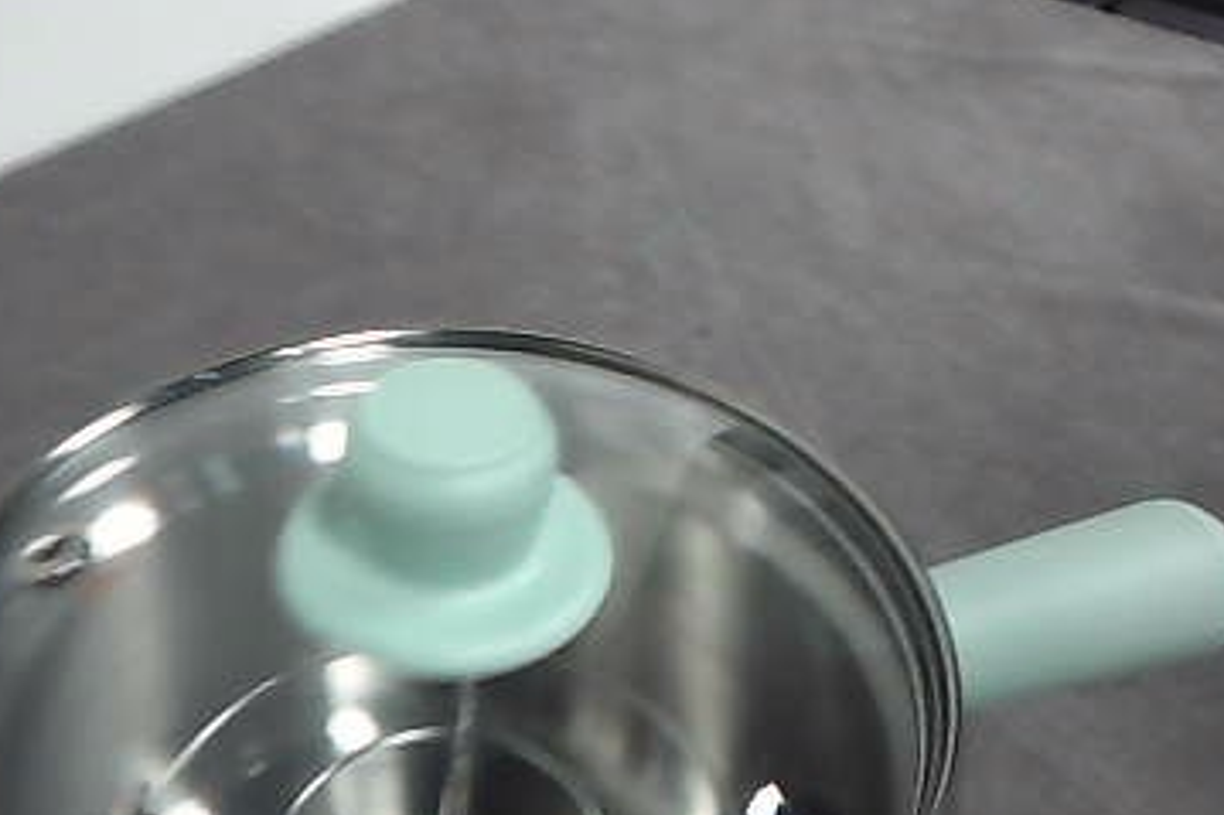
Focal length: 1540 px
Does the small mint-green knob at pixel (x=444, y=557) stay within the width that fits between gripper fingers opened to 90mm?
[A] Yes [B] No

A

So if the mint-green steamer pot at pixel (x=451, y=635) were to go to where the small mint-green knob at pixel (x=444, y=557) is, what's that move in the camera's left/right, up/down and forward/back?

Left: 1mm / up: 11mm / back: 2mm

